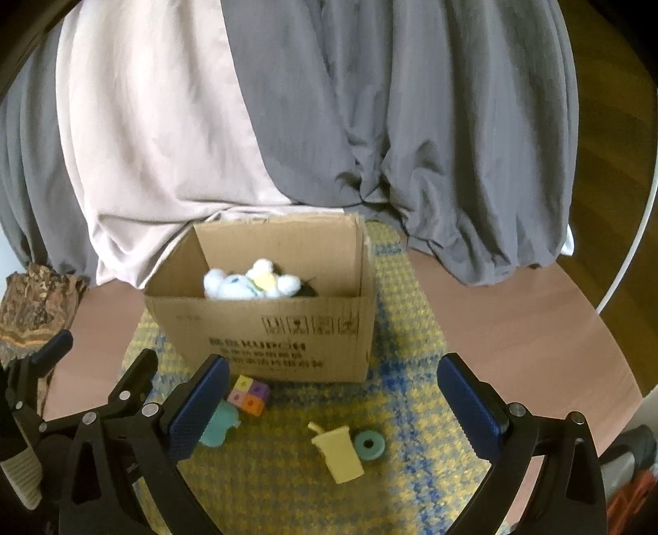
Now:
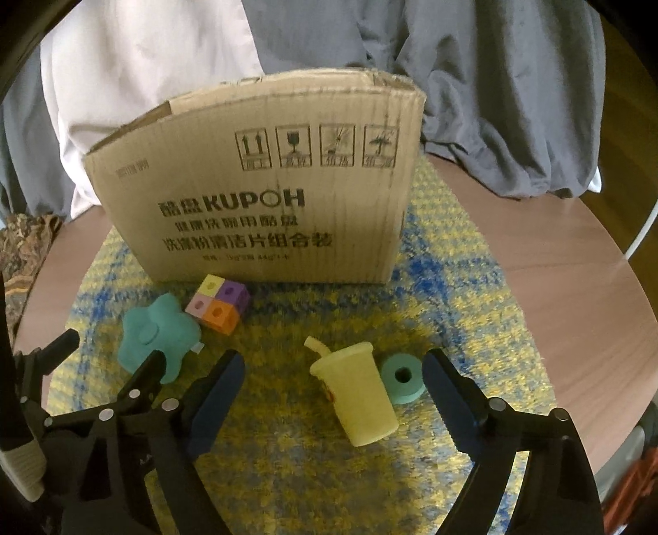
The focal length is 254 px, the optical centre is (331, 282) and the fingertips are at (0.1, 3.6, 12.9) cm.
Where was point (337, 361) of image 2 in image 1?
[327, 437]
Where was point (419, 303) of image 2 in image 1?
[384, 396]
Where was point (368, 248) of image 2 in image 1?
[347, 367]
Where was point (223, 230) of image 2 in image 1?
[253, 356]
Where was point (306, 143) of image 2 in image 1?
[305, 324]
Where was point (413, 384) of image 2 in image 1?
[375, 448]
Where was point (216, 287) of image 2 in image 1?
[247, 385]
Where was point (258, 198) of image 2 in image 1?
[277, 345]
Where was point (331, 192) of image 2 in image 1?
[321, 345]
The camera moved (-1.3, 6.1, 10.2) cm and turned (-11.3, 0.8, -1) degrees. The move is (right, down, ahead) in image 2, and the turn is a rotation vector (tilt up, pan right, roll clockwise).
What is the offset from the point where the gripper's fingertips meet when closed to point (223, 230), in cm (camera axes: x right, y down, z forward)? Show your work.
Match in image 1: (253, 356)
Lens distortion: too large to triangulate
Estimated depth: about 16.0 cm
Right of the camera: about -7.4 cm
Down from the camera: about -3.6 cm
From the fingertips = (right, down, depth) - fingertips = (-7.4, -3.6, 16.0) - (0.1, 3.6, 12.9) = (-7.5, -7.2, 3.1) cm
If I closed now, would that point be between the fingertips? no
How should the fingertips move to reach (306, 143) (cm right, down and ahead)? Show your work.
Match in image 1: (305, 324)
Lens distortion: too large to triangulate
Estimated depth: about 11.1 cm
Right of the camera: about -1.2 cm
Down from the camera: about -6.8 cm
From the fingertips = (right, down, depth) - fingertips = (-1.2, -6.8, 11.1) - (0.1, 3.6, 12.9) = (-1.3, -10.4, -1.8) cm
If I closed now, would that point be between the fingertips? no
